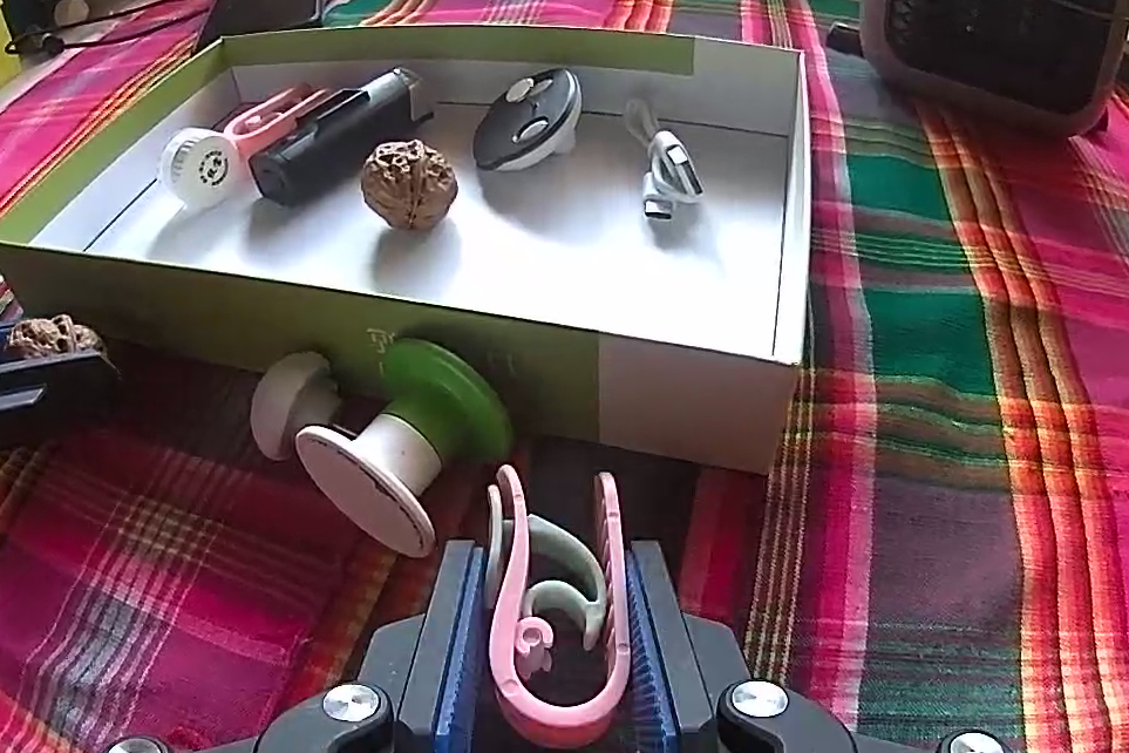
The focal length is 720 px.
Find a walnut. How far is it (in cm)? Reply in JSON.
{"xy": [408, 180], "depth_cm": 19.1}
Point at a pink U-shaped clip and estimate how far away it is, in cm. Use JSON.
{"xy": [519, 635], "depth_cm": 10.2}
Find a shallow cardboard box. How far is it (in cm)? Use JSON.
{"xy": [655, 375], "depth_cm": 13.1}
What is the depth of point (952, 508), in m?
0.135
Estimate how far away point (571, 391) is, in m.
0.141
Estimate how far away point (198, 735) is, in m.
0.115
